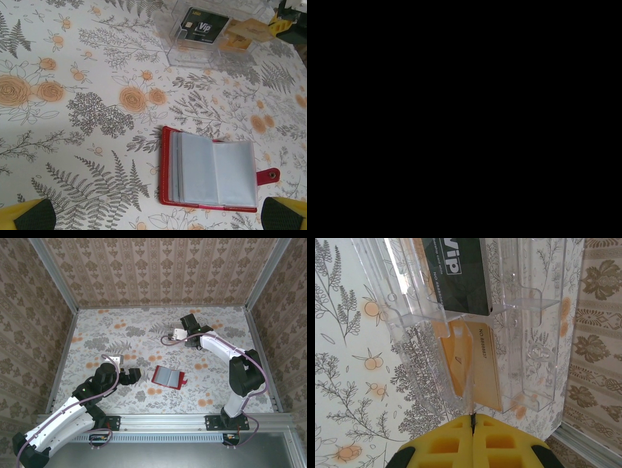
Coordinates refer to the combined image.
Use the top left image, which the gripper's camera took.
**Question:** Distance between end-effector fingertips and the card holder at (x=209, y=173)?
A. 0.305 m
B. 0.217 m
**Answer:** B

